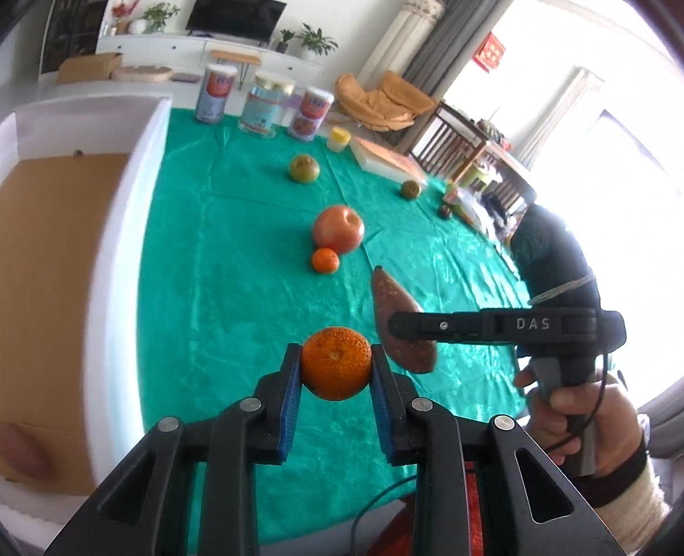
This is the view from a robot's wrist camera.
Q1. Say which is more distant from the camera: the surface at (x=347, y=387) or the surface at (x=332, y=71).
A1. The surface at (x=332, y=71)

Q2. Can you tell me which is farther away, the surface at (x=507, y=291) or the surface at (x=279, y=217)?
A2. The surface at (x=507, y=291)

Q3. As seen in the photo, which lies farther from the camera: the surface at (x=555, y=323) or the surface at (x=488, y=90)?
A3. The surface at (x=488, y=90)

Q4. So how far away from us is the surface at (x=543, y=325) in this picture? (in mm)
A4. Roughly 125 millimeters

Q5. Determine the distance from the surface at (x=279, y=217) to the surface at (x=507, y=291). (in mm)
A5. Roughly 575 millimeters

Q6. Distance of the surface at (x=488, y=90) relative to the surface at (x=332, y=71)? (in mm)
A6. Roughly 1663 millimeters

